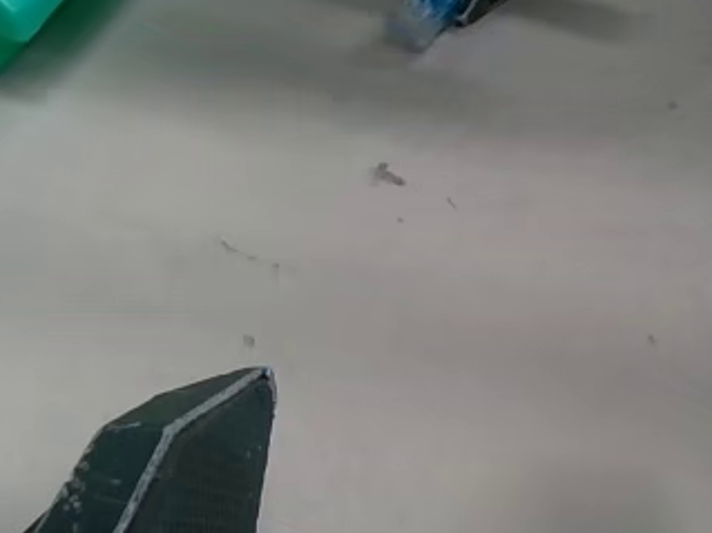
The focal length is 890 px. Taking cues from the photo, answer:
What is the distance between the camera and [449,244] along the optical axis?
0.176 meters

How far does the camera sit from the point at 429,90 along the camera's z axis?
0.210m

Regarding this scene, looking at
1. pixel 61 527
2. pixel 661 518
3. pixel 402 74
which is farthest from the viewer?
pixel 402 74

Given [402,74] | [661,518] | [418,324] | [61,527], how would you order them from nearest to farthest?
[61,527] < [661,518] < [418,324] < [402,74]

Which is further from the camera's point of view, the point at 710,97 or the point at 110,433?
the point at 710,97

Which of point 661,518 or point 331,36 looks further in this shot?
point 331,36

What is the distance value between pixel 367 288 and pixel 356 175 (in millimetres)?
33

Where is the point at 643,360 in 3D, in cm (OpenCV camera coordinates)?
(5.1, 1.6, 15.0)

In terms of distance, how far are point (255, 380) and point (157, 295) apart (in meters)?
0.078

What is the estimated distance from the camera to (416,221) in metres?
0.181

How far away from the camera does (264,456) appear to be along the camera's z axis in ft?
0.328

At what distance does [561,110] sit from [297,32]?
7.0 cm

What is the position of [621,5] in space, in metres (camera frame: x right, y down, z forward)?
(0.069, -0.068, 0.227)

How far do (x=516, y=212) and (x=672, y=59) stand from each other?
68 millimetres

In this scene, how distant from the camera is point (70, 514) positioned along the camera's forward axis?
0.068 m

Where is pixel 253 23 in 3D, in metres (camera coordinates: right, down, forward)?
(-0.025, -0.061, 0.232)

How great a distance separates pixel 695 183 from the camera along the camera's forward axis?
0.182m

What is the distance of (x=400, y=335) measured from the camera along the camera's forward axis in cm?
16.0

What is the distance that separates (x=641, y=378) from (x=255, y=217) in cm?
8.4

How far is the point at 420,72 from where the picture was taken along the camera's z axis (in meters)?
0.214

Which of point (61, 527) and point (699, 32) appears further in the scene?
point (699, 32)

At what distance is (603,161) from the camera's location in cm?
18.9
